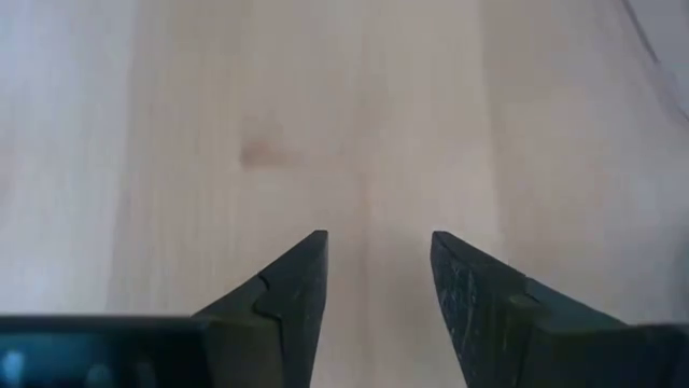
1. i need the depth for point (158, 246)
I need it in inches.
Roughly 5.0 in from the viewpoint.
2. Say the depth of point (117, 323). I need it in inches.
1.4 in from the camera.
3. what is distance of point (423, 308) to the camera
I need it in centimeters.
12.1 cm, roughly.
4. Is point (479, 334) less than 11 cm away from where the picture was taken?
Yes
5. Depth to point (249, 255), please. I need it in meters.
Approximately 0.126 m.
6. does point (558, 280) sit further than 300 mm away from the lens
No
